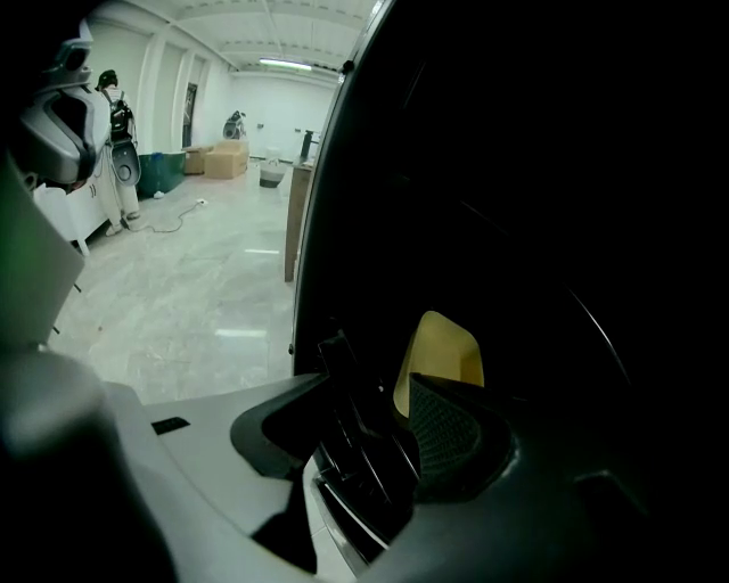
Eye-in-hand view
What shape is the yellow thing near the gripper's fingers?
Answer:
It looks like a roughly rectangular panel with rounded corners.
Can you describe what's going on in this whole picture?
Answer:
A gripper with dark finger pads is in the foreground, beside a very dark area that fills the right side of the view. On the left is a bright room with a shiny, pale marble-like floor, where someone stands wearing gear on their back. Cardboard boxes and other items sit further back.
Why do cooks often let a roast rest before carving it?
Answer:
Resting helps the meat hold on to more of its juices when it's cut.
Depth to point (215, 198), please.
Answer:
I'd say 167.1 centimetres.
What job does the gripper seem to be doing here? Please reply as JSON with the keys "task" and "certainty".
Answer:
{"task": "reaching toward or handling something in a dark area", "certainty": "low"}
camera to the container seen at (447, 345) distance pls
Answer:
Estimated at 26.2 centimetres.
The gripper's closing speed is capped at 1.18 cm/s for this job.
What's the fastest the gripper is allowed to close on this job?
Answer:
1.18 cm/s
